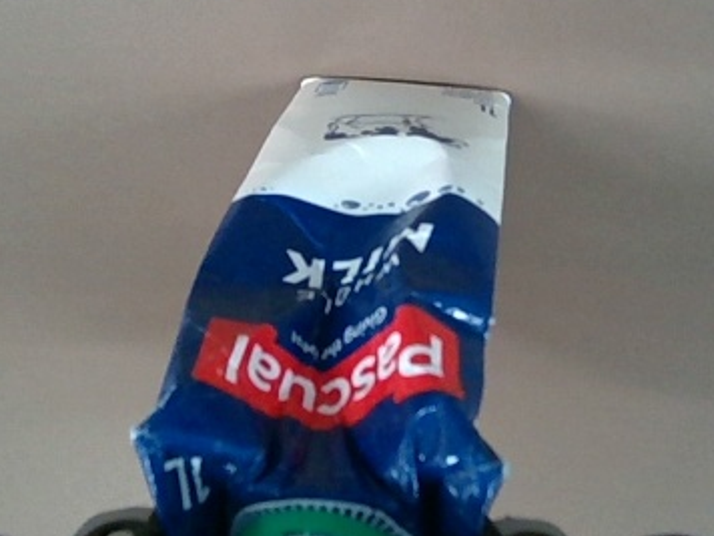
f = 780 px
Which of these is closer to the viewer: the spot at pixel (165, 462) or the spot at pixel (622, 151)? spot at pixel (165, 462)
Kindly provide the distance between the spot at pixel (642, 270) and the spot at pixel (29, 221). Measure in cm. 24.9
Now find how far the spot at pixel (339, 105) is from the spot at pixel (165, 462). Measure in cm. 14.2
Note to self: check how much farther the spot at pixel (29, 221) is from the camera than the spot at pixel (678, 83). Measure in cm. 6.2
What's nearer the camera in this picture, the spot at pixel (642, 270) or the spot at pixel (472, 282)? spot at pixel (472, 282)
